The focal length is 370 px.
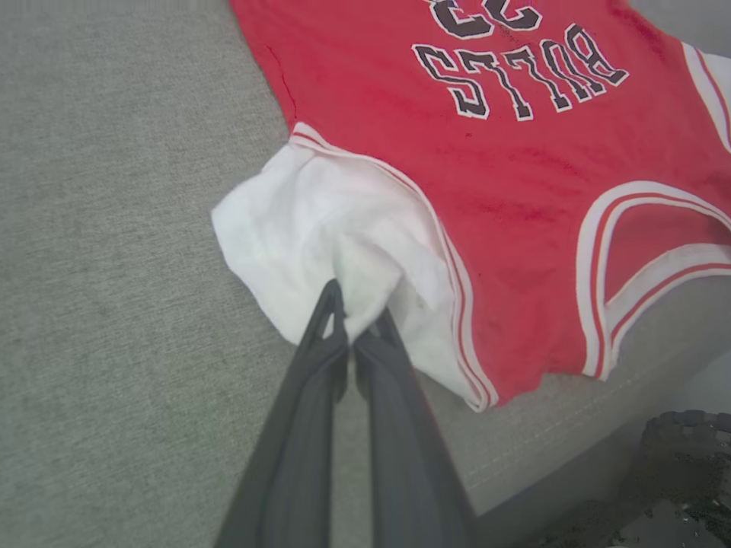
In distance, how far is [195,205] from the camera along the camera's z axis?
0.558ft

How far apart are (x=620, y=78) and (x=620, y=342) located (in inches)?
7.87

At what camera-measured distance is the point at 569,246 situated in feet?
0.648

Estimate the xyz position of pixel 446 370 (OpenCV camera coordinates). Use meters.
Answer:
(0.033, 0.040, 0.156)

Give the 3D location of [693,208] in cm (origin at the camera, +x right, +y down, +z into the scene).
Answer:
(20.4, -4.0, 22.2)

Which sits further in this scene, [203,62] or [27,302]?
[203,62]

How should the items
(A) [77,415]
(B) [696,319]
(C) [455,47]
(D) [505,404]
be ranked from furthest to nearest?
(C) [455,47], (B) [696,319], (D) [505,404], (A) [77,415]

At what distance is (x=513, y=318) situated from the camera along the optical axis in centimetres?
17.7

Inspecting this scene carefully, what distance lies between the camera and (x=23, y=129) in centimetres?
17.1

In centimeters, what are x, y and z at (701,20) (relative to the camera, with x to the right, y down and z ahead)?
(37.1, -28.0, 37.6)

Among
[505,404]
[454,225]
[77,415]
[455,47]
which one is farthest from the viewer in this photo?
[455,47]

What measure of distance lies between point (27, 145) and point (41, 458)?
141 millimetres

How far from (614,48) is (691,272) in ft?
0.607

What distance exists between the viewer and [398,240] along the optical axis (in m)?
0.162

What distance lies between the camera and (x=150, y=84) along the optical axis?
194 mm

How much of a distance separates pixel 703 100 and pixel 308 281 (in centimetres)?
32.7

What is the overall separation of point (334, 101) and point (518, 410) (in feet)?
0.607

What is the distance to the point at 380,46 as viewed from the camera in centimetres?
23.5

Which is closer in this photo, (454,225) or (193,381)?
(193,381)

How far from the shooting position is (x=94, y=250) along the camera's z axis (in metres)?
0.154

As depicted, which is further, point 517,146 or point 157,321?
point 517,146

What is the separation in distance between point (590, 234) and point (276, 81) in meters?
0.195

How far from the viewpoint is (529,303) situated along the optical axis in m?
0.182
